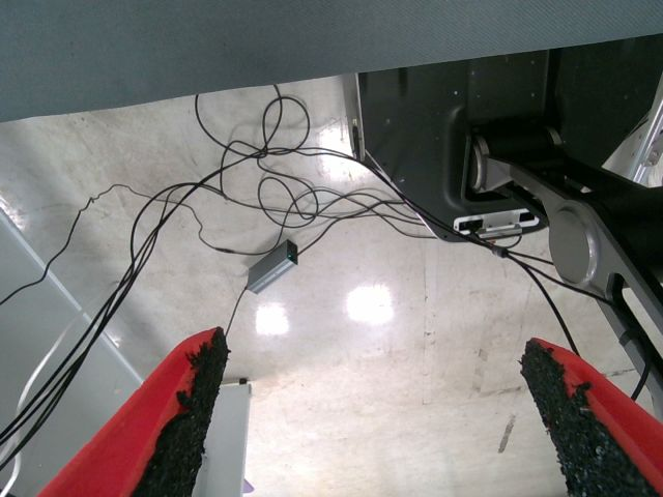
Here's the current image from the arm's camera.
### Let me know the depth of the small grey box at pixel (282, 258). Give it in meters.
1.367 meters

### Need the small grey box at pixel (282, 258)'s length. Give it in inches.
9.1 inches

